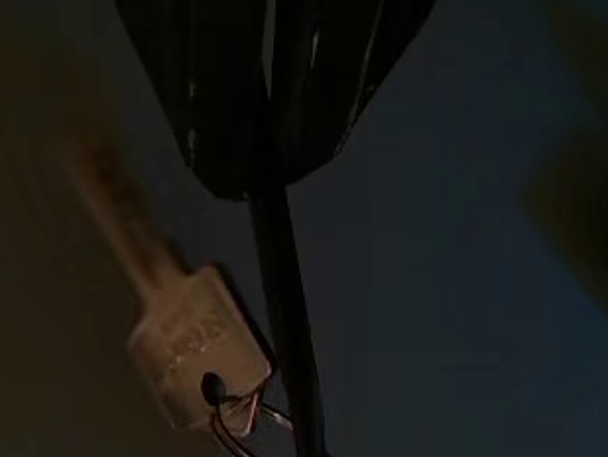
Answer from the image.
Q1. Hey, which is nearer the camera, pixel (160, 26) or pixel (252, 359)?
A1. Pixel (160, 26)

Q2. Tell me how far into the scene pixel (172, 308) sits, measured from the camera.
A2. Approx. 13.9 centimetres

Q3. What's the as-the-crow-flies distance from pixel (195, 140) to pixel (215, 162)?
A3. Approx. 0.5 centimetres

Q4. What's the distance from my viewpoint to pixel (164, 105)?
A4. Approx. 8.5 centimetres

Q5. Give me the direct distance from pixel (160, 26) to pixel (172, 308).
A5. Approx. 7.2 centimetres

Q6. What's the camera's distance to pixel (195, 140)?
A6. Approx. 8.8 centimetres

